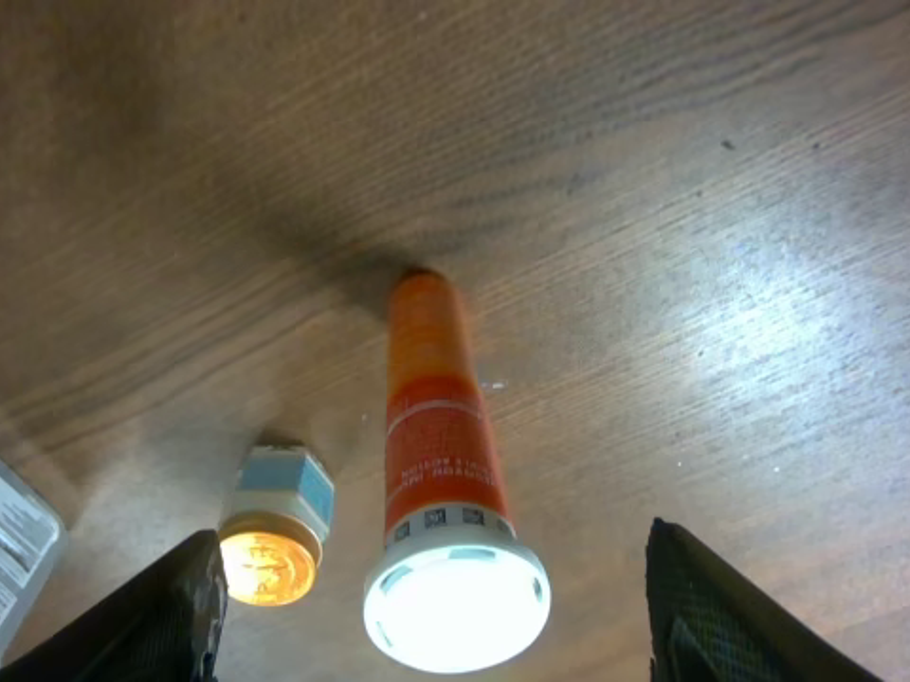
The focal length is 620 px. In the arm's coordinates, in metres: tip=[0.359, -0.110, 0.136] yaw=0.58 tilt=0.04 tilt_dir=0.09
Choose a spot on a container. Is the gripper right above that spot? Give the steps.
Container: at (457, 605)
Where the gripper would land: (400, 263)
Error right in the picture ≈ 0.009 m
Error up in the picture ≈ -0.019 m
Picture right, in the arm's axes = (cos(yaw), sin(yaw)) = (cos(0.58), sin(0.58)) = (0.836, 0.548)
Picture up, in the arm's axes = (-sin(yaw), cos(yaw)) = (-0.548, 0.836)
Move = error right × picture right + error up × picture up = 0.009 × (0.836, 0.548) + (-0.019) × (-0.548, 0.836) = (0.018, -0.011) m
New position = tip + move = (0.359, -0.110) + (0.018, -0.011) = (0.377, -0.121) m
Distance to move = √(0.018² + (-0.011)²) = 0.021 m
Lined up (within 0.02 m)? 0.021 ≥ 0.02, so no
